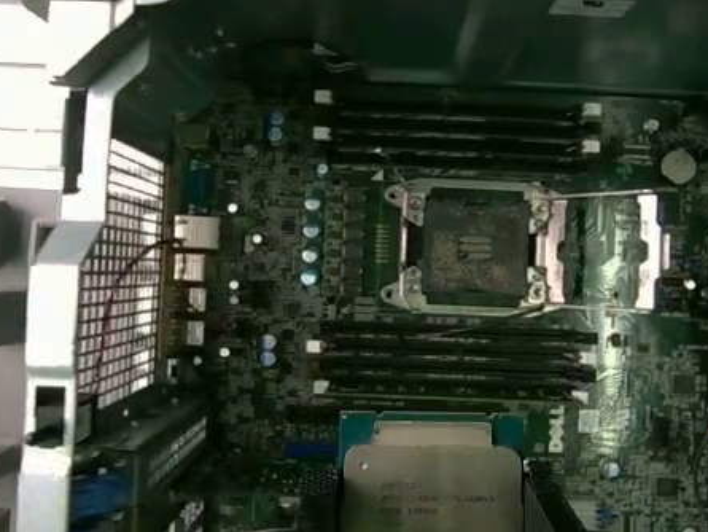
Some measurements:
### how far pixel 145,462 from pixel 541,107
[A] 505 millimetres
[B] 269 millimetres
[B] 269 millimetres

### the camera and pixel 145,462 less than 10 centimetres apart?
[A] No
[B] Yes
[A] No

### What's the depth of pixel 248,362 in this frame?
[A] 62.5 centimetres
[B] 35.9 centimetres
[B] 35.9 centimetres

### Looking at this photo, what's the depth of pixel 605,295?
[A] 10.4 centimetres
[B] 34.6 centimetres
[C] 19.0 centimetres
[B] 34.6 centimetres

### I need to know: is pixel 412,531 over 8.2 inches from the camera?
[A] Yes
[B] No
[B] No

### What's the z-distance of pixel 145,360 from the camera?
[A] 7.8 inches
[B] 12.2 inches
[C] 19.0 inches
[B] 12.2 inches

